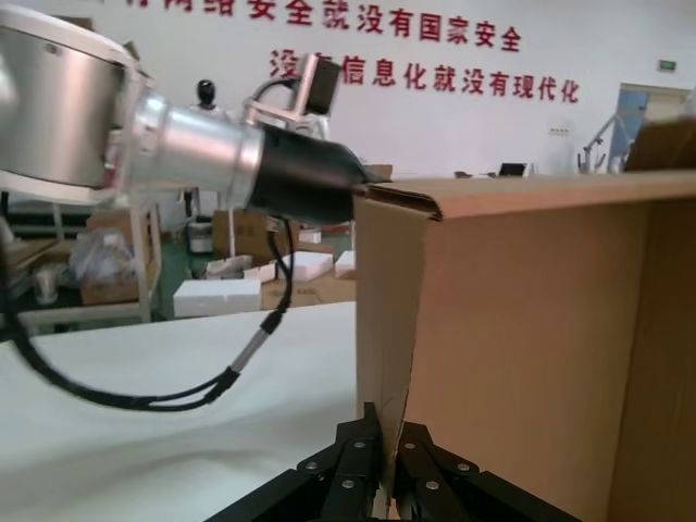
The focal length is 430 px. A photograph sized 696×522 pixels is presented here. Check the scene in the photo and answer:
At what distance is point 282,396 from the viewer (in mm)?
521

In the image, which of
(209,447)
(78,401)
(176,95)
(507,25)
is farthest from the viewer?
(507,25)

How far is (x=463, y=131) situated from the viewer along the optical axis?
191.74 inches

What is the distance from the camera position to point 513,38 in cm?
476.4

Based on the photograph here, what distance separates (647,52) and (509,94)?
7.323 ft

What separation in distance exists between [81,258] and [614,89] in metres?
6.36

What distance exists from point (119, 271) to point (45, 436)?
3.865 feet

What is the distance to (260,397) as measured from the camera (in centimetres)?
51.9

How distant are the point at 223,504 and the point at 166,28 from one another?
13.633 ft

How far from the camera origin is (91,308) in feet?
4.86

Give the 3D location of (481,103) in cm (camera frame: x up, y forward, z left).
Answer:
(182.8, 485.4, -149.7)

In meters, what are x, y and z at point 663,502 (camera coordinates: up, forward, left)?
(-0.158, 0.278, -0.207)

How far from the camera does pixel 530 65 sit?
4.94 m

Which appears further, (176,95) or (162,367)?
(176,95)

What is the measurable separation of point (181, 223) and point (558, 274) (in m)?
4.21

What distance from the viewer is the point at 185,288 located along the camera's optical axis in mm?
1540

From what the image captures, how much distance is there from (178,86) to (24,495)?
4.00 m

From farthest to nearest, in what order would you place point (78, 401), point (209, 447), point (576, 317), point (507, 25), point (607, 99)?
point (607, 99), point (507, 25), point (78, 401), point (209, 447), point (576, 317)

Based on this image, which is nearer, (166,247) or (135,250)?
(135,250)

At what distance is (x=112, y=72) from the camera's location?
0.970ft

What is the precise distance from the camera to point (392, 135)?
4591 mm

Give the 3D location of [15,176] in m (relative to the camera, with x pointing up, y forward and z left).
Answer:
(0.059, 0.284, 0.225)

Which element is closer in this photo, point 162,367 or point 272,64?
point 162,367
